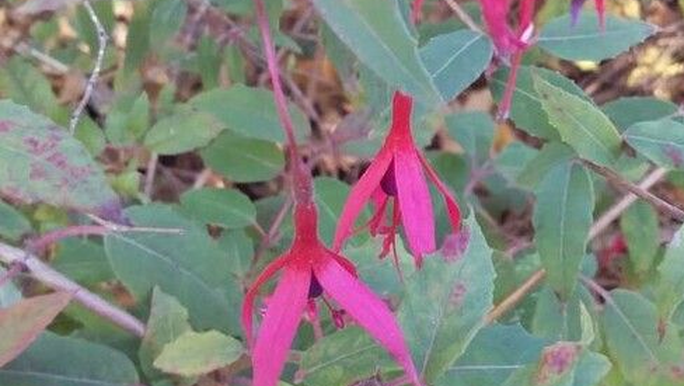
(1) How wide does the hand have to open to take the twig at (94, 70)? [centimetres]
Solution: 0.2 cm
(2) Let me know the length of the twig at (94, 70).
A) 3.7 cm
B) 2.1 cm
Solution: A) 3.7 cm
